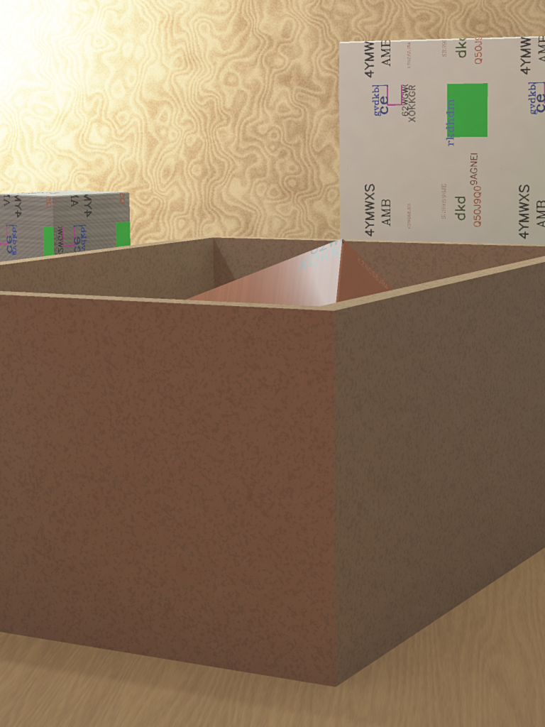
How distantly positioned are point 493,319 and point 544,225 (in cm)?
30.5

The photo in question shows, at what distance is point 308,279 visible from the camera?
91.4 centimetres

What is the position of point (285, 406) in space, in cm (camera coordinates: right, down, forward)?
(0.6, 1.9, 76.0)

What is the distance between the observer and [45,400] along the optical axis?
82.3 cm

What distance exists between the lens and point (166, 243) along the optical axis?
116.2cm

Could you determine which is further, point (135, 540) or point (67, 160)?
point (67, 160)

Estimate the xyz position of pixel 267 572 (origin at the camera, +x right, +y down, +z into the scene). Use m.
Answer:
(-0.002, 0.095, 0.776)

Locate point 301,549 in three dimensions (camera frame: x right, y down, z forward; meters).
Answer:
(0.013, 0.083, 0.766)

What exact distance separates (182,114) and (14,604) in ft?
2.91

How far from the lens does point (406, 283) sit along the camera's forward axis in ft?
3.77

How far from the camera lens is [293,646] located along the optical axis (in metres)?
0.78

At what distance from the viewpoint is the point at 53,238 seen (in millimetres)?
1172

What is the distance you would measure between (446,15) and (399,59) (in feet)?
1.37

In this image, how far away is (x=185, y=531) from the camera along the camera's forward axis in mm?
794

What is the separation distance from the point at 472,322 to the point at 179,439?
18.5 centimetres

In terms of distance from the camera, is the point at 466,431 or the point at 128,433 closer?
the point at 128,433

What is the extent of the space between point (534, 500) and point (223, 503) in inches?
10.65

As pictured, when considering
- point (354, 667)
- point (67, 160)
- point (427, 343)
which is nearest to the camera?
point (354, 667)

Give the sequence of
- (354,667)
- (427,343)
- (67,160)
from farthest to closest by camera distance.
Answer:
(67,160), (427,343), (354,667)

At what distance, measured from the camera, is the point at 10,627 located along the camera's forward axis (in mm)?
852

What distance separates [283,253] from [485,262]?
0.15m

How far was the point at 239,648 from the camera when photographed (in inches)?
31.05
